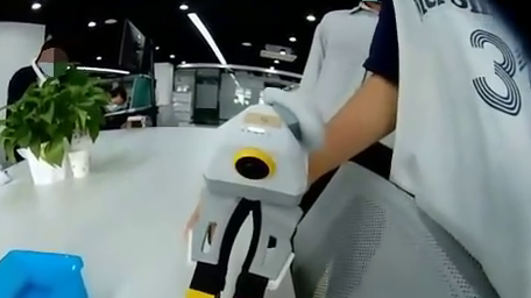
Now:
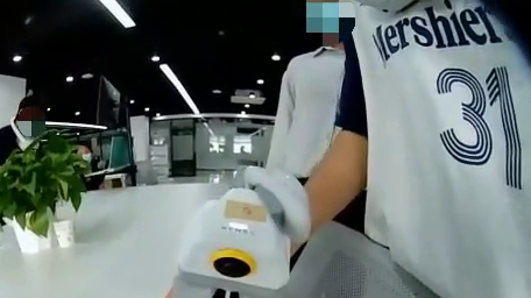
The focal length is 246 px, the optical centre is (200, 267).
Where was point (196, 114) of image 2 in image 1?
[222, 65]
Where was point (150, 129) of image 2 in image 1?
[174, 76]
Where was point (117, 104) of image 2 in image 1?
[141, 47]
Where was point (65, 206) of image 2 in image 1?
[82, 138]
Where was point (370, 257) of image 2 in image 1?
[393, 203]
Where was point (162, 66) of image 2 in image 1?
[190, 15]
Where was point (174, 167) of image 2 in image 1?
[196, 114]
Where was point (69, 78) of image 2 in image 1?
[91, 24]
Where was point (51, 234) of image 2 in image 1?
[66, 165]
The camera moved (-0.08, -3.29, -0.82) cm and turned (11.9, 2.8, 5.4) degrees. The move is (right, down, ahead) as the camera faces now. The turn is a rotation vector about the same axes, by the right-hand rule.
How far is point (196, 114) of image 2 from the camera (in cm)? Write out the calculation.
In image 1: (222, 65)
Lens distortion: too large to triangulate
Depth by eye ≈ 464.0 cm
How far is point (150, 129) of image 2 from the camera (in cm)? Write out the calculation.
In image 1: (174, 76)
Lens distortion: too large to triangulate
Depth by eye ≈ 470.3 cm
